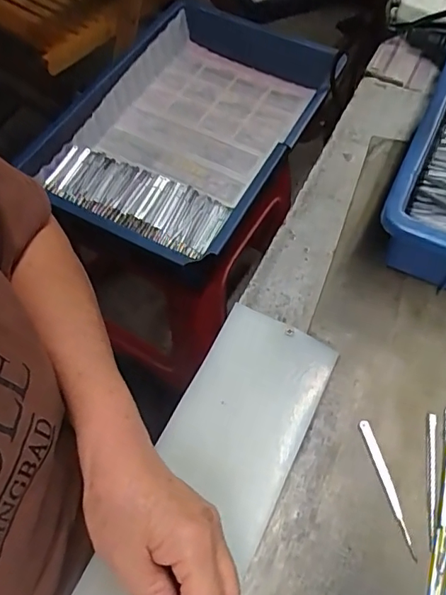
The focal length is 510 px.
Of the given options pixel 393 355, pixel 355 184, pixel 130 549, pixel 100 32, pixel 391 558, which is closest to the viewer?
pixel 130 549

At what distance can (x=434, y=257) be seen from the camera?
0.384 m

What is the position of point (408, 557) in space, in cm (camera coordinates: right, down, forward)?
(12.4, 17.3, 34.3)

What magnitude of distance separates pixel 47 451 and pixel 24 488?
2.3cm

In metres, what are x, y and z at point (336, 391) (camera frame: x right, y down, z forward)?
(0.087, 0.072, 0.391)

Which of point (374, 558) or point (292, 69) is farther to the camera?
point (292, 69)

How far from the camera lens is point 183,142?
2.337 feet

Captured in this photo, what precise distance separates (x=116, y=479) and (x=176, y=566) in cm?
5.3

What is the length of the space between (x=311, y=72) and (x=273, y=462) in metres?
0.543

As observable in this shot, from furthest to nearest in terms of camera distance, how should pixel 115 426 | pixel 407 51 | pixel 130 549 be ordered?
pixel 407 51
pixel 115 426
pixel 130 549

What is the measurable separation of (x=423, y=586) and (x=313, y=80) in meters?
0.619

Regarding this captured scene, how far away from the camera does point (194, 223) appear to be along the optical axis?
59.8 centimetres

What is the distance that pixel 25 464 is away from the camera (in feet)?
0.897

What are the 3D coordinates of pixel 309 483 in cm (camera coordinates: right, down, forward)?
(6.2, 13.2, 36.3)

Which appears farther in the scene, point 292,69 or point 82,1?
point 82,1

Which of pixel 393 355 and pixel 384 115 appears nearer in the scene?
pixel 393 355

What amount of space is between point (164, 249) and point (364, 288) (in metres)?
0.225

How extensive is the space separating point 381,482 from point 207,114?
0.566 meters

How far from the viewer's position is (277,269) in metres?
0.441

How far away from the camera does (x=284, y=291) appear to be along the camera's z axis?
43.2cm

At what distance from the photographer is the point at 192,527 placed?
26.4cm

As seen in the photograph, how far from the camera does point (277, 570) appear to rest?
0.336 m

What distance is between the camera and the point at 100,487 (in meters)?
0.272
